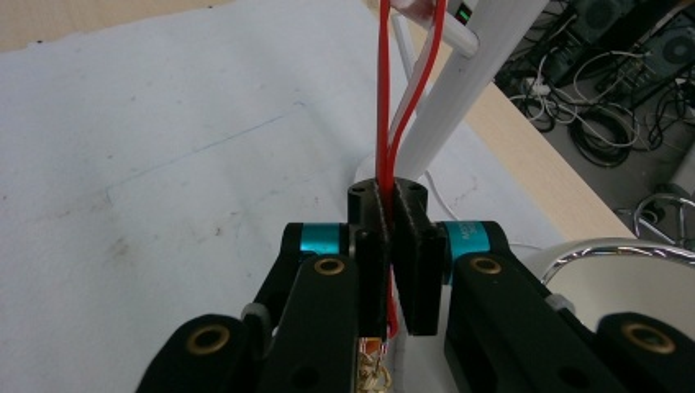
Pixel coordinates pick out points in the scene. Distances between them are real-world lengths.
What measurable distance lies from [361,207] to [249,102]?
0.197 m

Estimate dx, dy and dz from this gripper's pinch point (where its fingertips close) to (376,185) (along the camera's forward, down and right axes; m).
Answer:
(0.010, -0.010, 0.001)

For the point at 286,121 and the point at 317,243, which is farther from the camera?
the point at 286,121

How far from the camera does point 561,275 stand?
6.01 inches

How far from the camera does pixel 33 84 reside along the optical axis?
24.6 centimetres

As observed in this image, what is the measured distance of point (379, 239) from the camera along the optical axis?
0.085 m

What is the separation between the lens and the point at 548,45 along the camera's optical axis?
1240 mm

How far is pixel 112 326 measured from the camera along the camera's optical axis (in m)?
0.190

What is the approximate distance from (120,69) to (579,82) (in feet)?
4.930

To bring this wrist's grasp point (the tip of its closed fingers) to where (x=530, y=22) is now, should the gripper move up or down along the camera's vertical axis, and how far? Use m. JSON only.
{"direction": "up", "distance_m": 0.065}

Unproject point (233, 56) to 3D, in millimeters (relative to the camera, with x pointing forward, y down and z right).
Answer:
(286, -113, -91)

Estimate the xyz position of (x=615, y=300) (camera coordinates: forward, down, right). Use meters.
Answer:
(0.166, 0.049, 0.126)

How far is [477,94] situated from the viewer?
0.488ft

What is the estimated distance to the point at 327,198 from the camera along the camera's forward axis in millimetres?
244

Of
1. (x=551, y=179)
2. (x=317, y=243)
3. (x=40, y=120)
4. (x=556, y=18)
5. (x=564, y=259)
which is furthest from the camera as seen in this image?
(x=556, y=18)

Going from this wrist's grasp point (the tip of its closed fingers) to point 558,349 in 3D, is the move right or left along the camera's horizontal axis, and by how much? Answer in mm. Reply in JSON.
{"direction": "right", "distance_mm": 21}

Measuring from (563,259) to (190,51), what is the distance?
0.950ft

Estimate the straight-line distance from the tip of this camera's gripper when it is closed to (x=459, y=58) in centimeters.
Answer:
7.2

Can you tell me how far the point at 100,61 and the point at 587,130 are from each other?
1.398 meters

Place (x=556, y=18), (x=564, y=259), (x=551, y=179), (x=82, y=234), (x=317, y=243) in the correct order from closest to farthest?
(x=317, y=243) → (x=564, y=259) → (x=82, y=234) → (x=551, y=179) → (x=556, y=18)

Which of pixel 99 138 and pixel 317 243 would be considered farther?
pixel 99 138

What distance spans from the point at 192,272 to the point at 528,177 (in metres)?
0.262

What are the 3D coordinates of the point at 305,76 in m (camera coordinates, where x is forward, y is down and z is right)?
(0.289, -0.098, -0.034)

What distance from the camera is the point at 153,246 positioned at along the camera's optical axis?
8.34 inches

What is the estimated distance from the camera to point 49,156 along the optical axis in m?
0.225

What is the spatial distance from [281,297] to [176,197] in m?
0.180

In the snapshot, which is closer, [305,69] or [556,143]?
[305,69]
